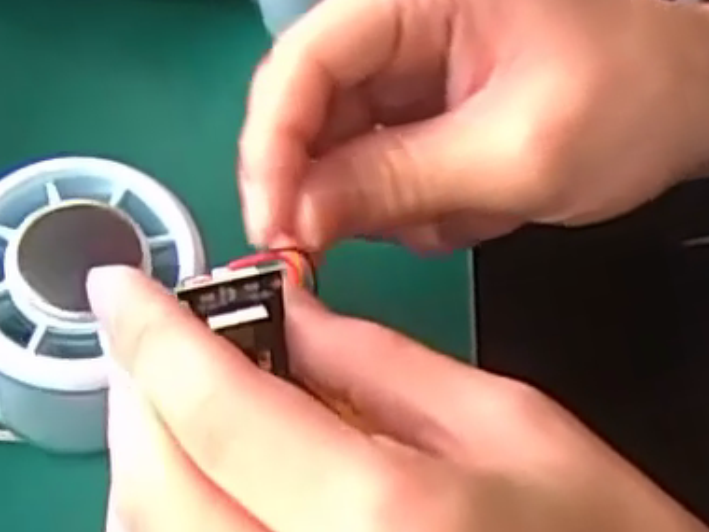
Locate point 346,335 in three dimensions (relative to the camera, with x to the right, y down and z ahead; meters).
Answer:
(-0.002, 0.014, 0.236)

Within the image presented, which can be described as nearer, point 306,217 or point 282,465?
point 282,465

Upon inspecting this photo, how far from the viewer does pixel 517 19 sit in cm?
25.1

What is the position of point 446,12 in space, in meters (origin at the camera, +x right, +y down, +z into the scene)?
(0.021, -0.057, 0.250)

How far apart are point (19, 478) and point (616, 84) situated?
178 millimetres

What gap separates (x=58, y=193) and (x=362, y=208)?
73 mm

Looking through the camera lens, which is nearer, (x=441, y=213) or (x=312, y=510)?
(x=312, y=510)

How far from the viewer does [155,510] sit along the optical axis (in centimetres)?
20.0

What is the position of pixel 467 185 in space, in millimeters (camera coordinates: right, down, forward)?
(25, -18, 255)

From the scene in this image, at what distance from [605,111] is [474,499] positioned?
101 millimetres

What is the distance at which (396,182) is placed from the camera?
256mm

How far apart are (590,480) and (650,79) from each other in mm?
93

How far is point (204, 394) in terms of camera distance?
19.4 cm

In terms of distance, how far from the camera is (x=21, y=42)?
0.36 metres

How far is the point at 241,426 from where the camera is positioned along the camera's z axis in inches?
7.53

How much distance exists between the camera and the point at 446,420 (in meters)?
0.22

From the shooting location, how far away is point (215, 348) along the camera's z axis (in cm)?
20.0

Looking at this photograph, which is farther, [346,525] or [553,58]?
[553,58]

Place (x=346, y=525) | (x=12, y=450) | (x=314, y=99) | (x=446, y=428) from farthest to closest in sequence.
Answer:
(x=12, y=450) → (x=314, y=99) → (x=446, y=428) → (x=346, y=525)

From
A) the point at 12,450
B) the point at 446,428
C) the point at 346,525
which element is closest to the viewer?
the point at 346,525

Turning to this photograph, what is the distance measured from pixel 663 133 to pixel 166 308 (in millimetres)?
122

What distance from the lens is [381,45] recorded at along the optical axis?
250 mm

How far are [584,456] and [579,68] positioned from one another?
0.09m
